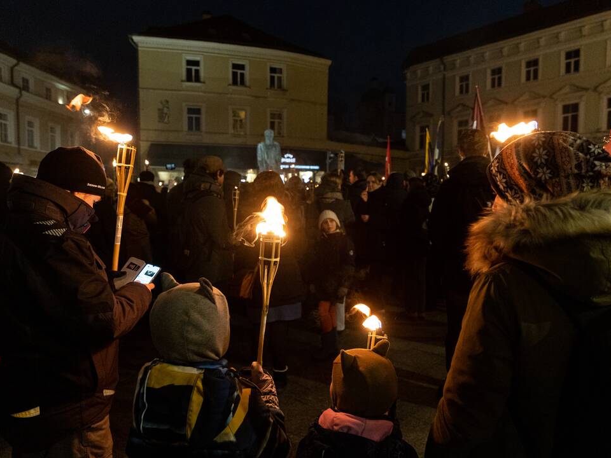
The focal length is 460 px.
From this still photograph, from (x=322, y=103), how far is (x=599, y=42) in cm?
1682

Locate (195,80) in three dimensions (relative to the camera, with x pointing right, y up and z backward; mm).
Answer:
(-7009, 9493, -29304)

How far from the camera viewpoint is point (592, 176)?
142cm

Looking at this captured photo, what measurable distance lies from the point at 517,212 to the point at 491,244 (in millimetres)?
134

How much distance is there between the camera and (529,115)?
29.1 metres

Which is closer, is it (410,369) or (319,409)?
(319,409)

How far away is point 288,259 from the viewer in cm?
411

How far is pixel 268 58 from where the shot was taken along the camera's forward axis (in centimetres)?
3027

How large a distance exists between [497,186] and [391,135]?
62185mm

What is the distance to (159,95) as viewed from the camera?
94.4 ft

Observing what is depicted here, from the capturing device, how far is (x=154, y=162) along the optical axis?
28.1 meters

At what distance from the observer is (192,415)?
5.50 ft

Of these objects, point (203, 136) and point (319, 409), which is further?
point (203, 136)

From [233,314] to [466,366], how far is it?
218 inches

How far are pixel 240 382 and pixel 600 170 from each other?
1540 millimetres

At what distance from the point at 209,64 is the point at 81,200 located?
29496mm

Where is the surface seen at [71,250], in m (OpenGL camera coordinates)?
(-1.00, -0.09, -1.97)

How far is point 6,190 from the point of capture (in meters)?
4.70

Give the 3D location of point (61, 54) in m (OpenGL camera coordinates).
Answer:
(-17.65, 12.63, -33.31)

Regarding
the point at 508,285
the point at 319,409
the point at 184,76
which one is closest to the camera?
the point at 508,285

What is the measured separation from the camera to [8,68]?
89.3 feet

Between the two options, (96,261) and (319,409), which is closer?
(96,261)

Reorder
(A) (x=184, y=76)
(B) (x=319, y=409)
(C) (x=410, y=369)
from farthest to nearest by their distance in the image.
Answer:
(A) (x=184, y=76)
(C) (x=410, y=369)
(B) (x=319, y=409)
